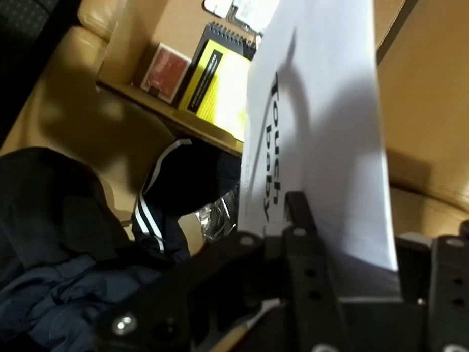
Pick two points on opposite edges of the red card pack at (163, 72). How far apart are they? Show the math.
Physical size: about 6.7 cm
Endpoints: (149, 66), (181, 81)
Size in pixels = sqrt((181 - 149)^2 + (81 - 66)^2) = 35 px
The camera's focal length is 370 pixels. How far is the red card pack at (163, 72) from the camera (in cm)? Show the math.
Depth = focal length * physical size / size in pixels = 370 * 6.7 / 35 = 70.8 cm
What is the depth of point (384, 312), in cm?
9.4
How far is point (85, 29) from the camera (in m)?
0.751
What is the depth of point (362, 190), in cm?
11.4
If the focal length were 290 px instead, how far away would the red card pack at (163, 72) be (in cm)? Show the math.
Depth = focal length * physical size / size in pixels = 290 * 6.7 / 35 = 55.5 cm
